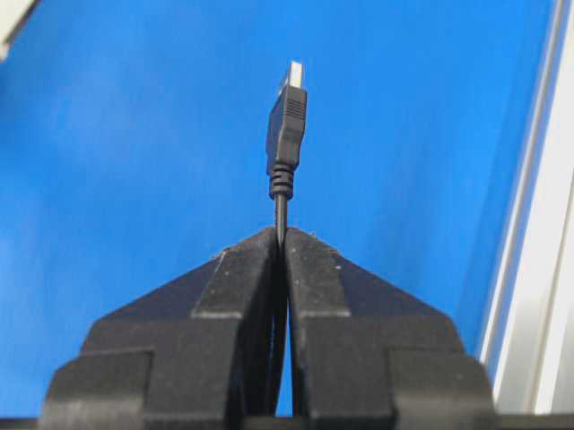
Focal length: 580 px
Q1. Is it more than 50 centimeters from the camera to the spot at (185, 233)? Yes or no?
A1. No

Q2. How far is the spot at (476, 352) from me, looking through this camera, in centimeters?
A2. 22.0 centimeters

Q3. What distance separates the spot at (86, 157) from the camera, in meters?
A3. 0.255 meters

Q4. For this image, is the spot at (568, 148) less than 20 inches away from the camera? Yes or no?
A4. Yes

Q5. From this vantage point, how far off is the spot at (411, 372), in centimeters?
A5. 6.9 centimeters

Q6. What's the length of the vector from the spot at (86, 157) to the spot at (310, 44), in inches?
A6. 4.6 inches

